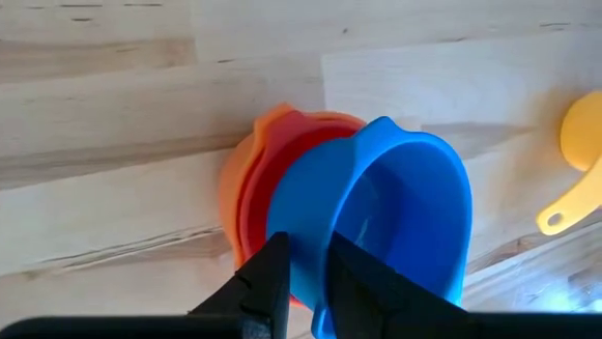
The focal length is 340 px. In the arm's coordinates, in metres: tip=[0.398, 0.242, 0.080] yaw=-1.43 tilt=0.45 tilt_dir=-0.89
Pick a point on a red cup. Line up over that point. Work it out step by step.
Red cup: at (265, 197)
Going straight down, the gripper lands at: (238, 201)
Offset right in the picture ≈ -0.007 m, after correcting for the viewing angle (in raw pixels, the point is right of the landing spot)
Offset up in the picture ≈ 0.012 m
Picture right, in the arm's axes = (cos(yaw), sin(yaw)) = (cos(-1.43), sin(-1.43)) = (0.140, -0.990)
Picture up, in the arm's axes = (-sin(yaw), cos(yaw)) = (0.990, 0.140)
Move = offset right × picture right + offset up × picture up = -0.007 × (0.140, -0.990) + 0.012 × (0.990, 0.140) = (0.011, 0.009) m
Goal = tip + move = (0.398, 0.242) + (0.011, 0.009) = (0.409, 0.251) m
Distance to move = √(0.011² + 0.009²) = 0.014 m
Lined up before the move (within 0.02 m)? 0.014 < 0.02, so yes
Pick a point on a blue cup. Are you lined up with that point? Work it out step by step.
Blue cup: at (395, 217)
Going straight down, the gripper lands at: (238, 201)
Offset right in the picture ≈ 0.052 m
Offset up in the picture ≈ 0.001 m
Picture right, in the arm's axes = (cos(yaw), sin(yaw)) = (cos(-1.43), sin(-1.43)) = (0.140, -0.990)
Picture up, in the arm's axes = (-sin(yaw), cos(yaw)) = (0.990, 0.140)
Move = offset right × picture right + offset up × picture up = 0.052 × (0.140, -0.990) + 0.001 × (0.990, 0.140) = (0.008, -0.051) m
Goal = tip + move = (0.398, 0.242) + (0.008, -0.051) = (0.406, 0.191) m
Distance to move = √(0.008² + (-0.051)²) = 0.052 m
Lined up (within 0.02 m)? 0.052 ≥ 0.02, so no
